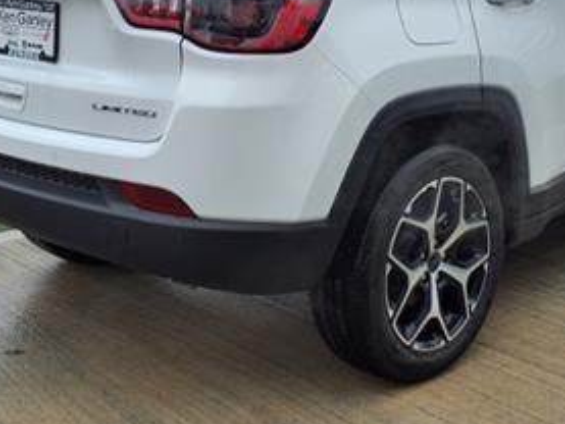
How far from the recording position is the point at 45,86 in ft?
10.6

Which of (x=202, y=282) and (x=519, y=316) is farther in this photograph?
(x=519, y=316)

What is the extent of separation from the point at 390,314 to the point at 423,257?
0.73 feet

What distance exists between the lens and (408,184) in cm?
326

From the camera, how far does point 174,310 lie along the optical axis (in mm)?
4307

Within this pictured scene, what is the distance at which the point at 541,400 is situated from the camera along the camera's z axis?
135 inches

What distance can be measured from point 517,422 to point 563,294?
118cm

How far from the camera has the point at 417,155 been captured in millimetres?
3325

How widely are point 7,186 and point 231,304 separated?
127cm

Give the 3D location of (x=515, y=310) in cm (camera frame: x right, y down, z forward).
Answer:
(91, 39, 418)

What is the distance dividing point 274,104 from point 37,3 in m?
0.89

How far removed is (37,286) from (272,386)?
1.42 m

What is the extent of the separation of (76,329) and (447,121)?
1.67m

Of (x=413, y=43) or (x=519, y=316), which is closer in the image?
(x=413, y=43)

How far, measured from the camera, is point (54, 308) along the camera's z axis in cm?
435

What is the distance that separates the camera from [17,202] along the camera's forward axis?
10.9ft

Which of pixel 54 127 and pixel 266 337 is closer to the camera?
pixel 54 127

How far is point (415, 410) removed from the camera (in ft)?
11.1

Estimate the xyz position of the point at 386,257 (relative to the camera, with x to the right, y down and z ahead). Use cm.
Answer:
(32, 14, 326)

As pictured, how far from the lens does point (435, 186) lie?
11.1ft

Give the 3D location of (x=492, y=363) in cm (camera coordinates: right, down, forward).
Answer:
(73, 52, 372)
